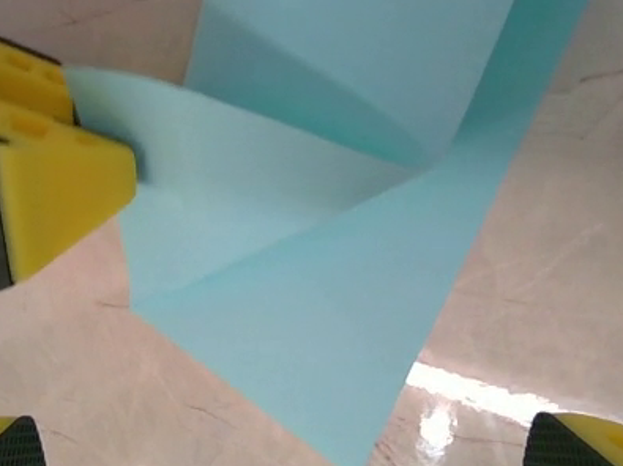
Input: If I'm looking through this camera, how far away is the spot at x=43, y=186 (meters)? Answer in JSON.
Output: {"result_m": 0.136}
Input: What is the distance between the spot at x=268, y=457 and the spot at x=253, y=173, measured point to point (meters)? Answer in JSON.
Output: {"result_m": 0.091}
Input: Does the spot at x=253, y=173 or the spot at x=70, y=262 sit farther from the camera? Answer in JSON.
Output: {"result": "spot at x=70, y=262"}
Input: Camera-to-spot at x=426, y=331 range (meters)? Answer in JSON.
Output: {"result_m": 0.158}
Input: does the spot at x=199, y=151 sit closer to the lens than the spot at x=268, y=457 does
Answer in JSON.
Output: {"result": true}
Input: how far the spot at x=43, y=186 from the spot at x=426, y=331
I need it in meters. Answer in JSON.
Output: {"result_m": 0.098}
